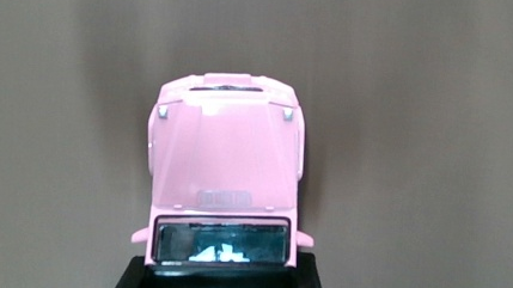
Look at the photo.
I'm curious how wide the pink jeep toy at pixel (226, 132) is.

48 millimetres

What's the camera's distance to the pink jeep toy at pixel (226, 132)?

145 millimetres

